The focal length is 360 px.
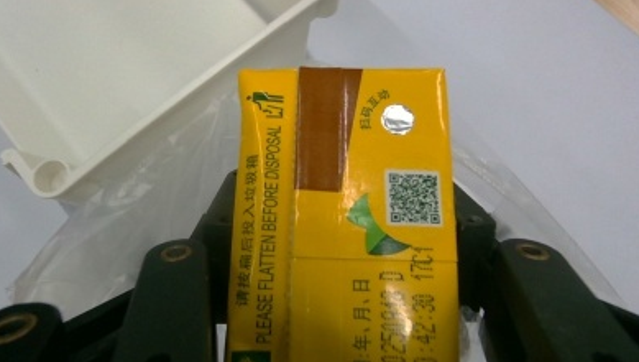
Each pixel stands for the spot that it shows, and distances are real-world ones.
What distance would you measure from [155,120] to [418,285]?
0.150 metres

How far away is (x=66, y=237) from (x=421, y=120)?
0.171 m

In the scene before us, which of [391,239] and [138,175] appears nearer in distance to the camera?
[391,239]

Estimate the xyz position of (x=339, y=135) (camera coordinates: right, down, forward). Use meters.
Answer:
(0.004, -0.010, 0.076)

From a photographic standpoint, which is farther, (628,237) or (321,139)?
(628,237)

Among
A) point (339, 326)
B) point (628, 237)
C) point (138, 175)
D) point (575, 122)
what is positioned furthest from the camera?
point (575, 122)

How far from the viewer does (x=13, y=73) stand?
0.258m

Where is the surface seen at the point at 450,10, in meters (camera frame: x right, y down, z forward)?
(0.103, -0.134, 0.281)

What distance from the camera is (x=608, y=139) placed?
25.6cm

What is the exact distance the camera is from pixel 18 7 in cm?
27.3

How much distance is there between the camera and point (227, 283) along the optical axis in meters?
0.077

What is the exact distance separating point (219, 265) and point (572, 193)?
0.257 m

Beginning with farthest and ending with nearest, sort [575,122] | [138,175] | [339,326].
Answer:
[575,122] → [138,175] → [339,326]

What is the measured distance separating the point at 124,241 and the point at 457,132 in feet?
0.726

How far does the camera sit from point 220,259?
0.253 ft

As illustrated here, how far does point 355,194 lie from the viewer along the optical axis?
74mm

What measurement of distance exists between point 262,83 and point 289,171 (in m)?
0.021

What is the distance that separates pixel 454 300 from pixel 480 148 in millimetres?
206

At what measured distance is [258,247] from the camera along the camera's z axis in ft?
0.239

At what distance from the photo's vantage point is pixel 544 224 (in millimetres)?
239

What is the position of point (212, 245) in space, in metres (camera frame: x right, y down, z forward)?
(-0.023, 0.014, 0.077)

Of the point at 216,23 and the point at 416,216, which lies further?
the point at 216,23

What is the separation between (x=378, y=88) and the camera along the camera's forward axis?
0.257ft
